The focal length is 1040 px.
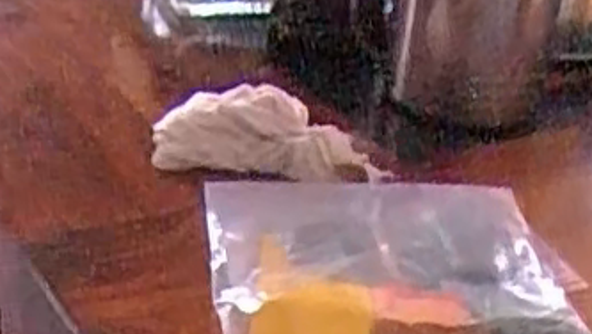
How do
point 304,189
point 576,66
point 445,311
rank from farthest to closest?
point 576,66 → point 304,189 → point 445,311

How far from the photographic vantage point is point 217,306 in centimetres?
47.4

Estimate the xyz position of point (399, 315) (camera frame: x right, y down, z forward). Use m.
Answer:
(0.047, 0.068, 0.473)

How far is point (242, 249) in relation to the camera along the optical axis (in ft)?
1.744

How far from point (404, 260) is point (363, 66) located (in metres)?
0.411

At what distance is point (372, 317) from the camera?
0.467m

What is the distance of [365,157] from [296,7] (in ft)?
0.898

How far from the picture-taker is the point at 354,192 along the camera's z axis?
0.589 meters

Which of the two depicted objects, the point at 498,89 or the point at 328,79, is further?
the point at 328,79

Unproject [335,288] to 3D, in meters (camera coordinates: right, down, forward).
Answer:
(0.019, 0.058, 0.490)

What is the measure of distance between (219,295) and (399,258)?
3.74 inches

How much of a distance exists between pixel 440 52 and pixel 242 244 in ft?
0.914

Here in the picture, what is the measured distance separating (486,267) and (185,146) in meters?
0.203

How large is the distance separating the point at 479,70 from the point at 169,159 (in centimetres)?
26.2

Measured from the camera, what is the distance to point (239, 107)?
24.24 inches

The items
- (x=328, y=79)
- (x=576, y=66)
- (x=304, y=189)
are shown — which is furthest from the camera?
(x=328, y=79)

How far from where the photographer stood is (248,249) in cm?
53.3

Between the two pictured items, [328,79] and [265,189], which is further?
[328,79]

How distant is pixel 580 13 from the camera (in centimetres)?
81.6

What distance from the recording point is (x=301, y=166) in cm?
61.5

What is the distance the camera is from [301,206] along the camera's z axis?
56.7 cm

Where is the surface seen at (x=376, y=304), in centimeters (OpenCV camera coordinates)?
(3.7, 6.3, 47.7)

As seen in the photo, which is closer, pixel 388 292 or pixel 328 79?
pixel 388 292
